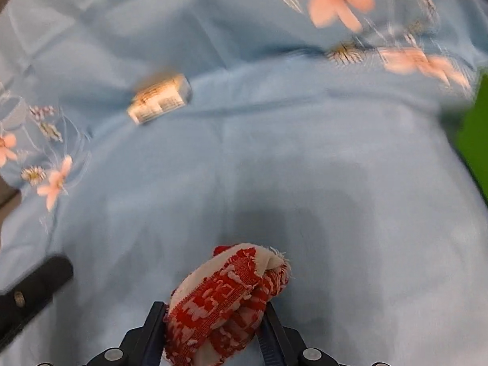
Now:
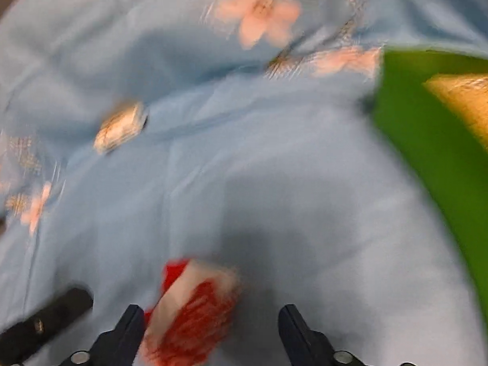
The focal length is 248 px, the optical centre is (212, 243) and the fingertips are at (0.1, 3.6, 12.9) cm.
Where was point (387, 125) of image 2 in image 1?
[466, 148]
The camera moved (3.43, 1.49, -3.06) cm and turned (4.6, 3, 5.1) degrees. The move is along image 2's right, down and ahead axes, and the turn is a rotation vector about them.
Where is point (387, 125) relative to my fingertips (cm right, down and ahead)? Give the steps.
In image 1: (466, 148)
Lens distortion: too large to triangulate
Estimated depth ≈ 12.9 cm
Right of the camera ≈ 12.5 cm
Down from the camera ≈ -8.4 cm
From the fingertips = (right, down, depth) - fingertips = (12.5, -8.4, 12.9) - (0.1, 3.6, 12.9) = (12.4, -12.0, 0.0) cm
Is that point where the fingertips would close? no
